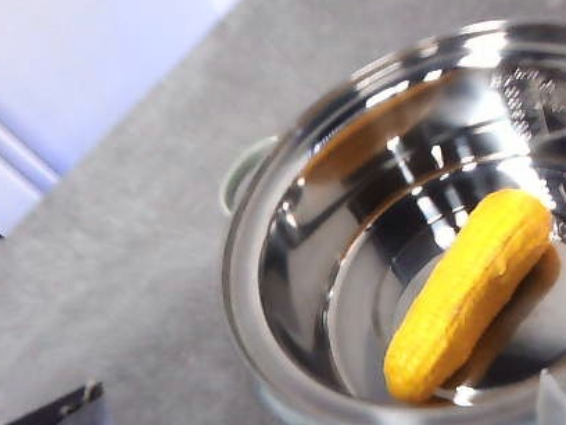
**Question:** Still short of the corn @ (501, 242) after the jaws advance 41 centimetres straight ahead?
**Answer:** No

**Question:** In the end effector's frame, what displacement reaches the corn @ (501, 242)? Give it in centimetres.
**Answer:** In the end effector's own frame, reaching the corn @ (501, 242) takes a move of 9.1 centimetres to the right, 2.8 centimetres down and 19.7 centimetres forward.

